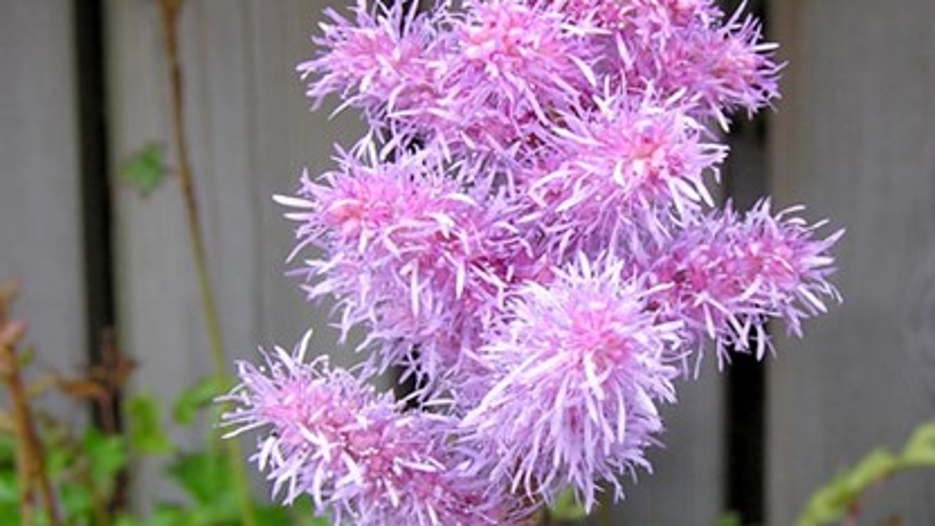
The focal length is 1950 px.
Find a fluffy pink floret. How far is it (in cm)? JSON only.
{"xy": [574, 383], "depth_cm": 29.2}
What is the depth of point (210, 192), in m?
0.55
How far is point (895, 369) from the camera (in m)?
0.56
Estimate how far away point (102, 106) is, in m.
0.56
